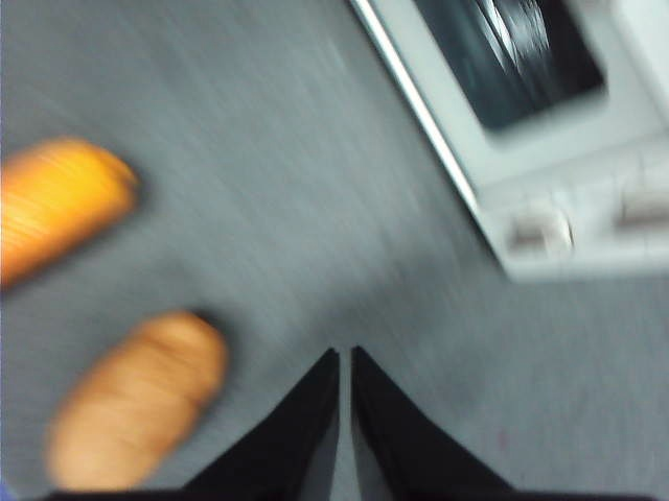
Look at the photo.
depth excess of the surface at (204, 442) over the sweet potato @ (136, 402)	5.7cm.
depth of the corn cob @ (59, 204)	22.7cm.
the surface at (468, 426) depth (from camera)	34.9cm.
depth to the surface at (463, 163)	32.5cm.
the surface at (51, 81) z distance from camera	26.7cm.
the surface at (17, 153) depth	25.5cm.
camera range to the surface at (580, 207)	26.3cm.
